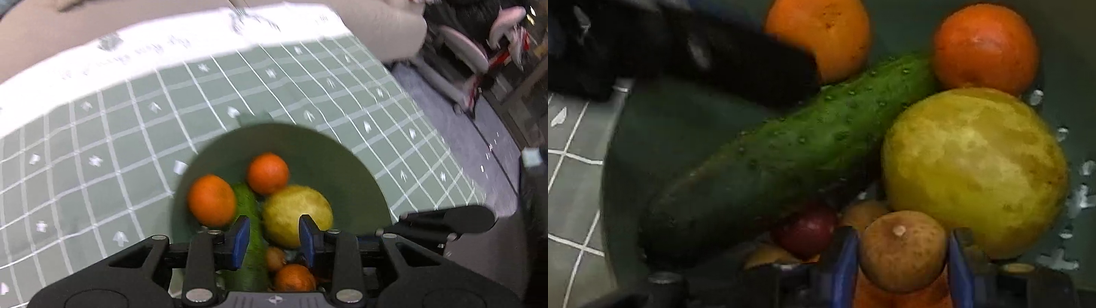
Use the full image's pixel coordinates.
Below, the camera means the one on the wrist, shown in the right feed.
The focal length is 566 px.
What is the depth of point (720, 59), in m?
0.112
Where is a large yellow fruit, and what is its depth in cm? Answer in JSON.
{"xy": [972, 167], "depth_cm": 18.0}
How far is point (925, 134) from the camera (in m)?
0.191
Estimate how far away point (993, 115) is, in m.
0.190
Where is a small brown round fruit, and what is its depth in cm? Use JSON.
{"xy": [901, 251], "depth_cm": 14.2}
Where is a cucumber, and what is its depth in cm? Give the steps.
Pixel: (792, 157)
Edges: (768, 120), (812, 203)
Size in the image = √((812 − 768)² + (203 − 120)²) = 94 px
Real size ≈ 3.5 cm
Distance from the camera = focal length × real size ÷ size in the image = 566 × 3.5 ÷ 94 = 21.1 cm
